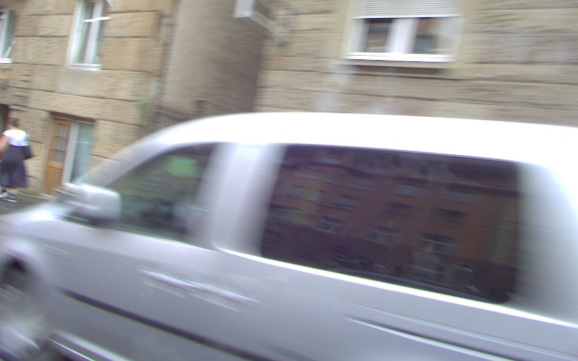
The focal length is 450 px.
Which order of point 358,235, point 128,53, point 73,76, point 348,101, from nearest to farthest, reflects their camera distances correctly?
point 358,235, point 348,101, point 128,53, point 73,76

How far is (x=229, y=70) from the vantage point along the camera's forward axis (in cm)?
1144

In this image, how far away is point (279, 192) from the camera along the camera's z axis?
2037 mm

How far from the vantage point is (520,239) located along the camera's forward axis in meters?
1.65

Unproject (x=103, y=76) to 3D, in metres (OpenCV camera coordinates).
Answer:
(-4.09, -2.22, 9.93)

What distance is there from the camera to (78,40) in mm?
11000

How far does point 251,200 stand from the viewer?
222 centimetres

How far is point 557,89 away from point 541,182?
179 inches

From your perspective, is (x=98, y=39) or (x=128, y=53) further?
(x=98, y=39)

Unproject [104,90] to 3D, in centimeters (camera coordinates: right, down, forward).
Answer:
(-403, -190, 986)

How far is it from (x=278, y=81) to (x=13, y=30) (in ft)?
32.3

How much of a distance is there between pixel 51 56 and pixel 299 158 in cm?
1114

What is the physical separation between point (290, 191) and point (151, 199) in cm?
115

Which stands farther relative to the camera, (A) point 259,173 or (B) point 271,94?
(B) point 271,94

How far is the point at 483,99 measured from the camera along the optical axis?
19.4 feet

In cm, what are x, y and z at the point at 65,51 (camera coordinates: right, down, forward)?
(-538, -299, 1085)

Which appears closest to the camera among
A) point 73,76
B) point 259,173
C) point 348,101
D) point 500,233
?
point 500,233

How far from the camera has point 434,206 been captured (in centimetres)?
188

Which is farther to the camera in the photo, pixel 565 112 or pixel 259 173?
pixel 565 112

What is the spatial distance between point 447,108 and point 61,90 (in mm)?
8962

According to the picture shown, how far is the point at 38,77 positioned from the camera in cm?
1131

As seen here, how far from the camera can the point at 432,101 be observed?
20.6ft

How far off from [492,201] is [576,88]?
186 inches
